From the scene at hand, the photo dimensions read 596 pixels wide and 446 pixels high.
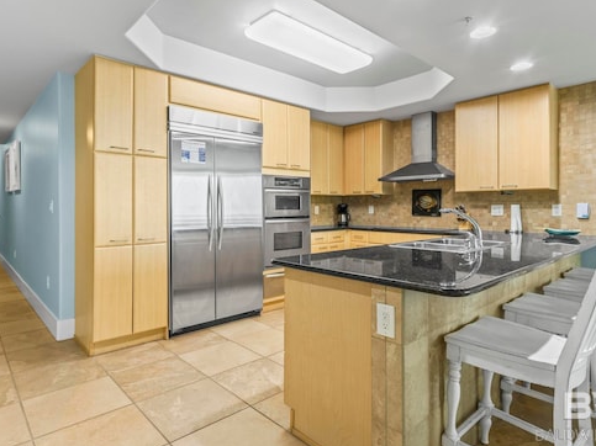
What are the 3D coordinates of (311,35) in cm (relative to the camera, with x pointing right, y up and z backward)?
(11, 149, -291)

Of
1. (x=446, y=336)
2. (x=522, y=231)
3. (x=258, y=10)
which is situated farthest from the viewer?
(x=522, y=231)

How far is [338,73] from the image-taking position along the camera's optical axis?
381cm

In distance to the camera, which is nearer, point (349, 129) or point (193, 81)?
point (193, 81)

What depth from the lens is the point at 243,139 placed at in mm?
3749

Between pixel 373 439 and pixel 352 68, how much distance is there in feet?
10.4

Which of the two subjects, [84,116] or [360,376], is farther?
[84,116]

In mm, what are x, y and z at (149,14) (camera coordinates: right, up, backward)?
(-1124, 1588, -2754)

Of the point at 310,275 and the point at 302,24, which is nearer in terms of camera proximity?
the point at 310,275

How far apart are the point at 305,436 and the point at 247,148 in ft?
8.85

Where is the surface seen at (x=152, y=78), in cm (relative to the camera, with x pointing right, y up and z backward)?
(-126, 125, -315)

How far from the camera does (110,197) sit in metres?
2.97

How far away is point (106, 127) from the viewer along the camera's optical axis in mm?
2922

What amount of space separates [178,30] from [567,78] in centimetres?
352

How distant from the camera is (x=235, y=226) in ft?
12.2

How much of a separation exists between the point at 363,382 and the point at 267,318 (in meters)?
2.46

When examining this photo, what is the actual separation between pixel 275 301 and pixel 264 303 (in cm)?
18

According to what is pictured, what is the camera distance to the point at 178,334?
11.2ft

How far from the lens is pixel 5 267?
6.56 metres

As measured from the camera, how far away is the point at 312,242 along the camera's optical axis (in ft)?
15.5

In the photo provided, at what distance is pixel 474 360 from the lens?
1.52 metres

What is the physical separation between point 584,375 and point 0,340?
413 centimetres

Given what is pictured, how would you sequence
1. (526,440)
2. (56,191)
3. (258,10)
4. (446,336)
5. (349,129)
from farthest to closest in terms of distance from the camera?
(349,129), (56,191), (258,10), (526,440), (446,336)
